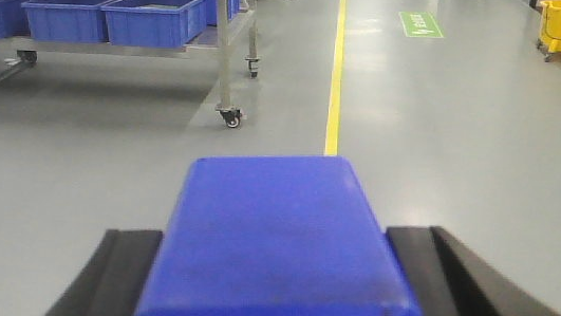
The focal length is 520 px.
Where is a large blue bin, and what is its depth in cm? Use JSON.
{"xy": [276, 291], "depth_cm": 9.0}
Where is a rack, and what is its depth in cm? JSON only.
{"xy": [214, 43], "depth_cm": 243.4}
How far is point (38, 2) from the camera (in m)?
2.45
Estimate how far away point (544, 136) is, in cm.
235.6
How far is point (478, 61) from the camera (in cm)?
324.3
